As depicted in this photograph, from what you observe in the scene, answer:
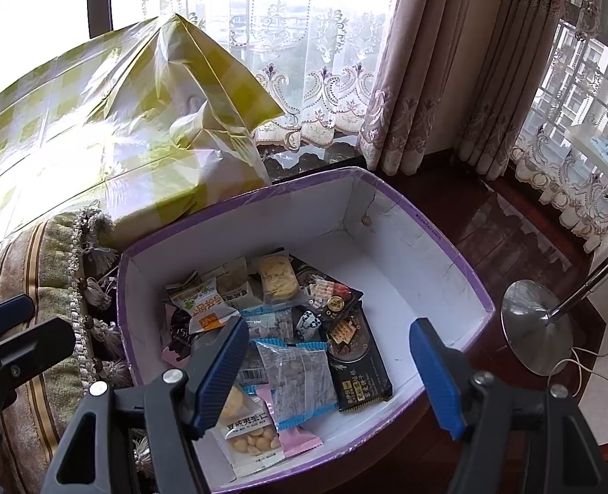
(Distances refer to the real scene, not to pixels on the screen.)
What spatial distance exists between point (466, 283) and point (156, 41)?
54.8 centimetres

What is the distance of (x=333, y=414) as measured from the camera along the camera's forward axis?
0.852 feet

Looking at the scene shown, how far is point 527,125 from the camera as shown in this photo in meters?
1.019

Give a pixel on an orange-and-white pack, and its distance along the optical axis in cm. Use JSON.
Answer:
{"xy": [203, 304], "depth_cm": 28.3}

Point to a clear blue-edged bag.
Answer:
(296,377)

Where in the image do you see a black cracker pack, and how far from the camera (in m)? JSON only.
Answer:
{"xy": [358, 361], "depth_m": 0.286}

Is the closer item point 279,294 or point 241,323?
point 241,323

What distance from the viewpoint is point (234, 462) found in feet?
0.705

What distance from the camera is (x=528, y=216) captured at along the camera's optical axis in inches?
48.80

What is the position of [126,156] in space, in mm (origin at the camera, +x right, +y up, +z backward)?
(-234, 116, -299)

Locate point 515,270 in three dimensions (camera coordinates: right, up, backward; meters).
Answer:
(1.019, -0.112, -1.076)

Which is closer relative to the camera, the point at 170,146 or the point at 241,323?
the point at 241,323

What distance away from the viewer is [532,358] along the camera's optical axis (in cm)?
69.5

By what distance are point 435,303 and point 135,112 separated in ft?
1.635

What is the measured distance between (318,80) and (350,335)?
958 millimetres

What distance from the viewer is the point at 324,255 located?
0.394 metres

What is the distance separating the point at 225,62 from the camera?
42.5cm

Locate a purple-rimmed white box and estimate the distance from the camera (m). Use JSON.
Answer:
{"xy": [417, 220], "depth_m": 0.299}

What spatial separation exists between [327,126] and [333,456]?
1133mm

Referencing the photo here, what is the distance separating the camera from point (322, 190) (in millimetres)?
342
